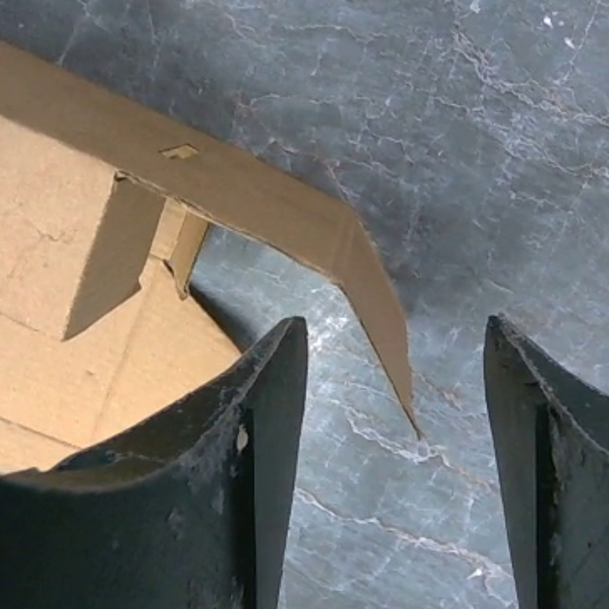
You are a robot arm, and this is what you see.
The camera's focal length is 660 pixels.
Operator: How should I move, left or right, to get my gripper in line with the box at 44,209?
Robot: left
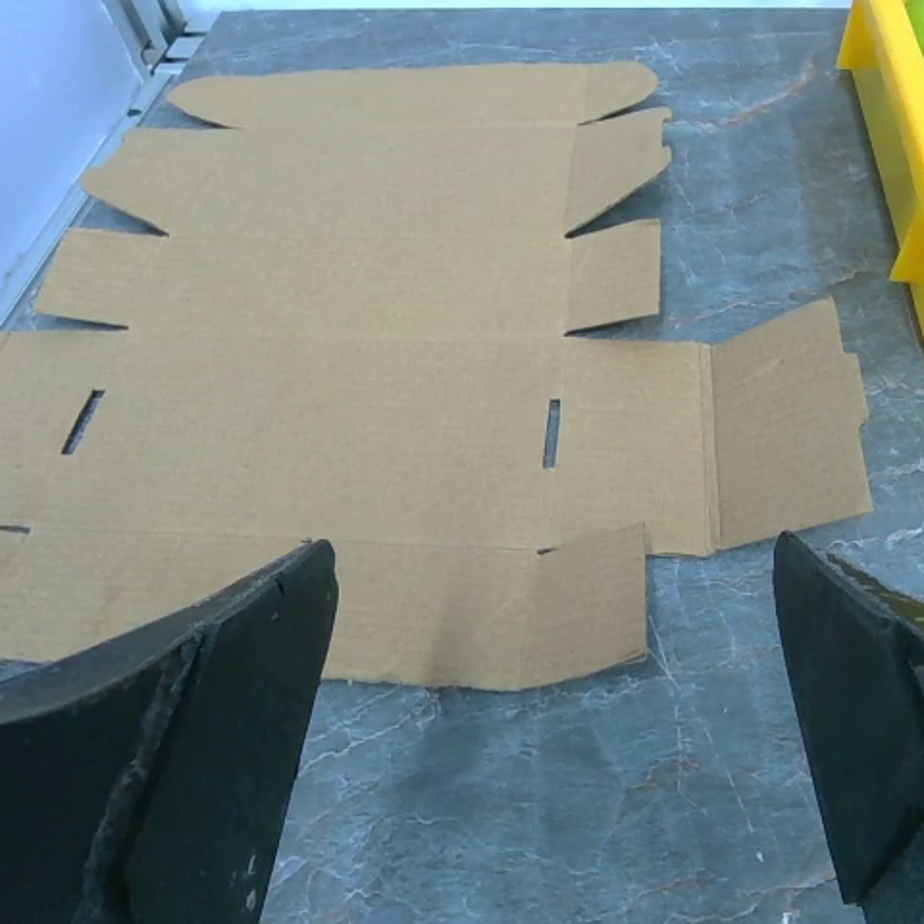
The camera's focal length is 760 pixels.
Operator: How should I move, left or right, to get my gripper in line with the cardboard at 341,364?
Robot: left
